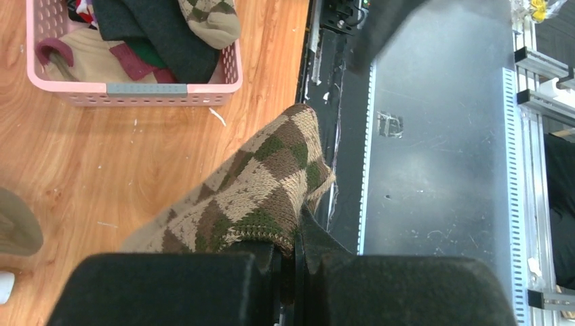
If the pink basket seen at 49,24 were shoved to the right across the picture, would it head toward the middle or the edge?
The middle
If the camera faces along -z, as in OpenGL, which would have the smaller z coordinate, the knit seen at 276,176 or the argyle sock seen at 210,15?
The argyle sock
